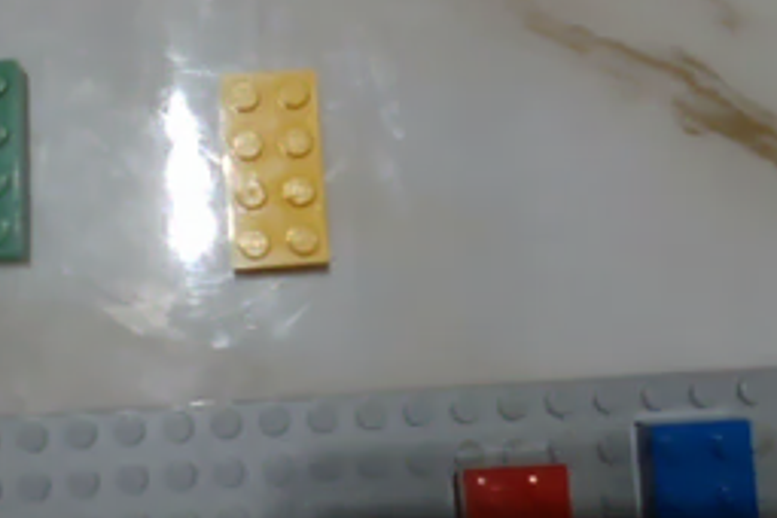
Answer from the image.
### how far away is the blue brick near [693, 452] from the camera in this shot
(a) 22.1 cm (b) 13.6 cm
a

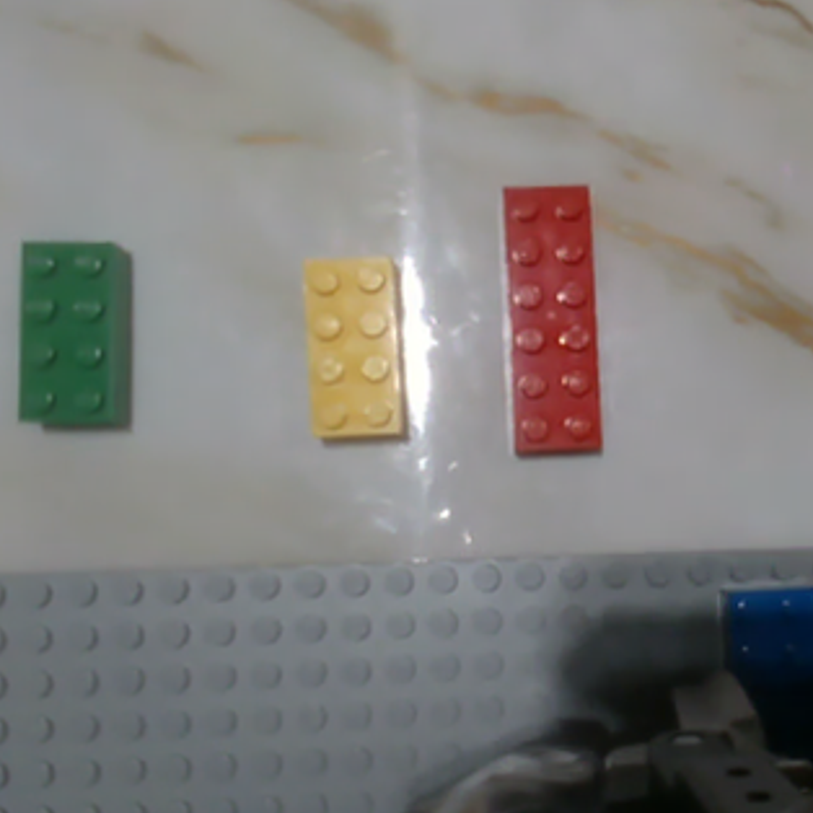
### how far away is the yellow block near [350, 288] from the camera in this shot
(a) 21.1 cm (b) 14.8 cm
a

